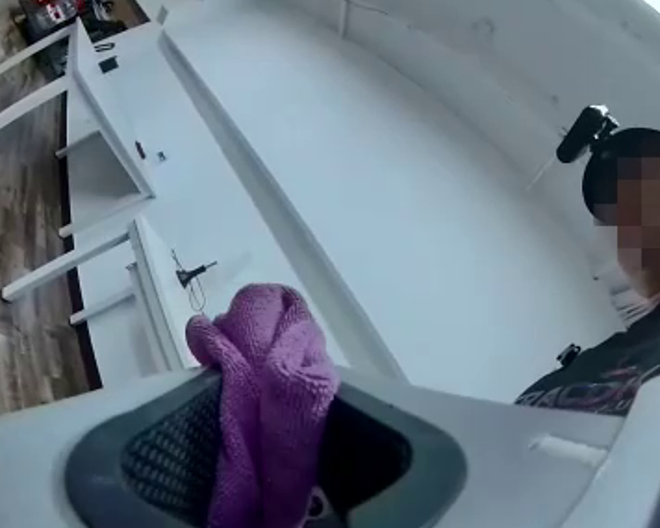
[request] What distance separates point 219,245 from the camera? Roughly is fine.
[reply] I'd estimate 1.5 metres.
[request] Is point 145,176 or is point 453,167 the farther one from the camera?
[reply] My answer is point 453,167.
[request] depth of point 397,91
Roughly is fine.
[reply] Roughly 2.0 metres from the viewpoint.
